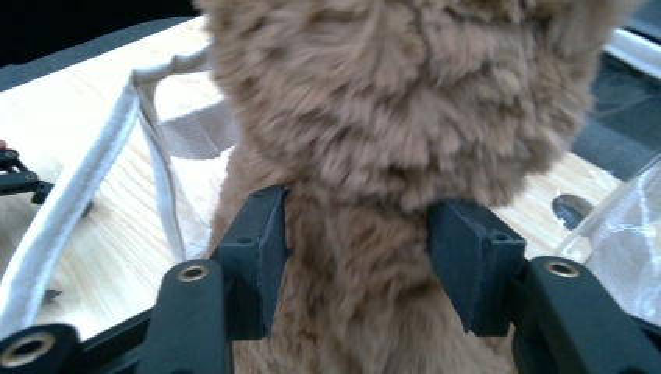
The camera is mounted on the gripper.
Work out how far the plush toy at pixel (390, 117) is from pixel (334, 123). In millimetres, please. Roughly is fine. 14mm
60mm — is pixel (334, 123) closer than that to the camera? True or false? false
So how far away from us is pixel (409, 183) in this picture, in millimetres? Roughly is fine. 89mm
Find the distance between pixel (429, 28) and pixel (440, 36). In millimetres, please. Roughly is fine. 3mm
